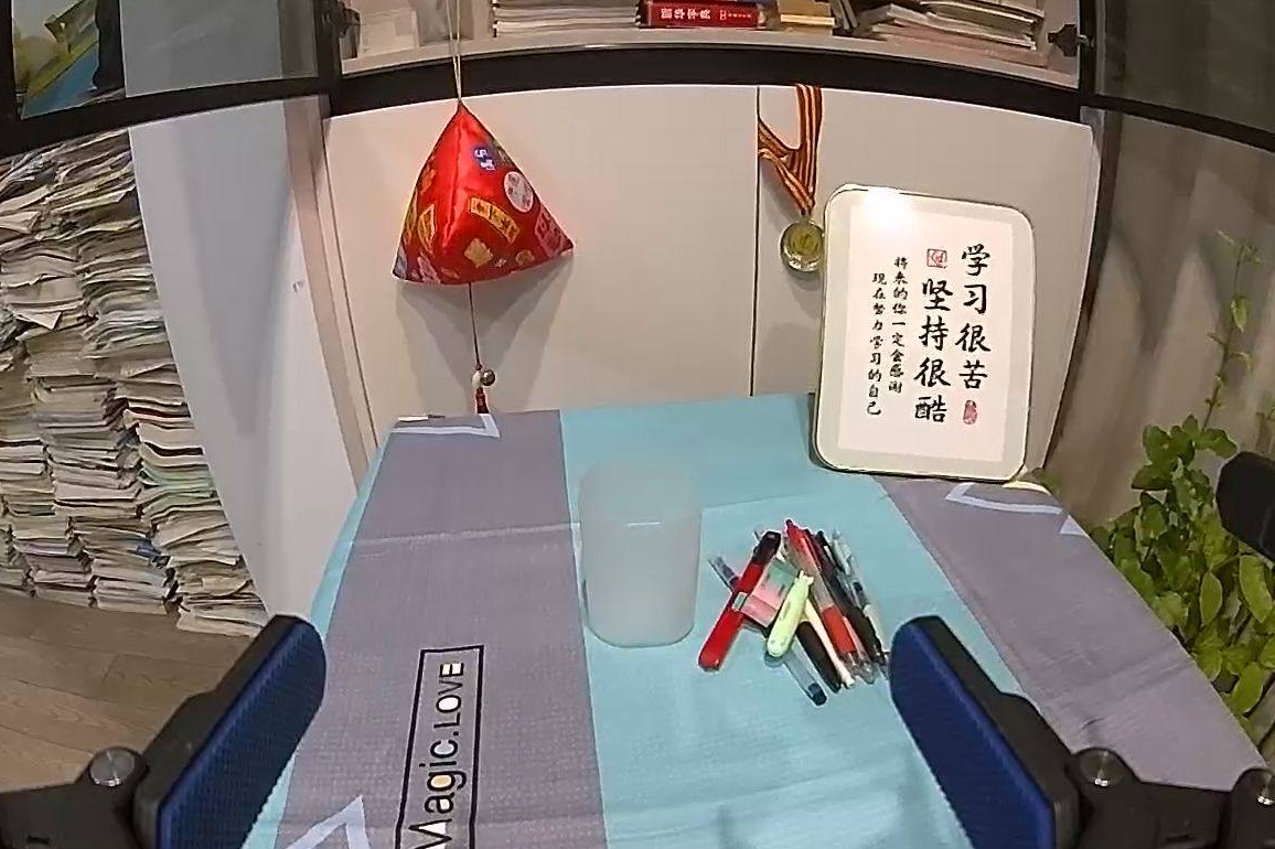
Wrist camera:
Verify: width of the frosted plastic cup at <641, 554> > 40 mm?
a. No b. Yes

b

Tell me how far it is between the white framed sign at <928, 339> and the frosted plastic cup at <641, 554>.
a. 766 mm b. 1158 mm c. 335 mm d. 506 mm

c

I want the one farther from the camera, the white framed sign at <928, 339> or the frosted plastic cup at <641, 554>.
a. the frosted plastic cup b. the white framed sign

b

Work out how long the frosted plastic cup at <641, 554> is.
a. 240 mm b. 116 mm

b

